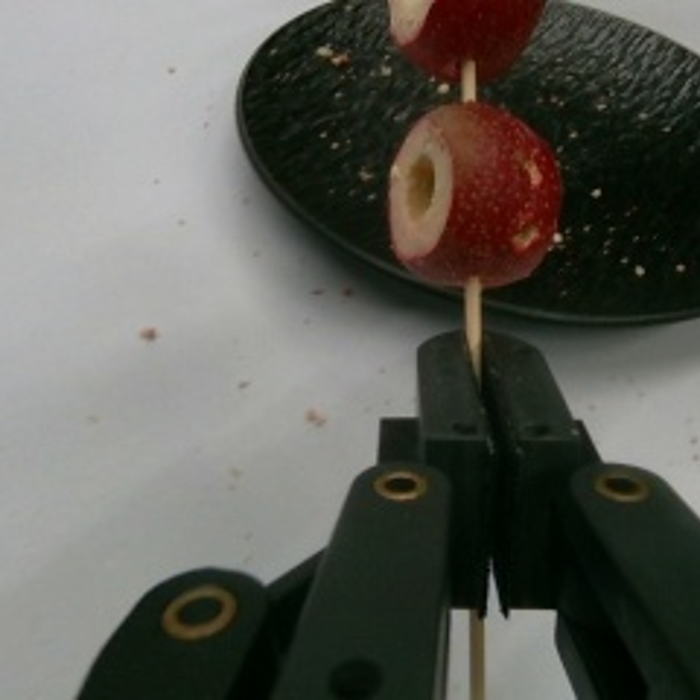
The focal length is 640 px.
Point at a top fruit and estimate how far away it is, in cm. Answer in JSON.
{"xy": [447, 33], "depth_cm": 10.2}
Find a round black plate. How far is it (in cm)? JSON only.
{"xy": [683, 223], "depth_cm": 21.9}
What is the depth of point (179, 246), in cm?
20.2
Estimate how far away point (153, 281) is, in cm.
19.1
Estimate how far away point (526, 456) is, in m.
0.08
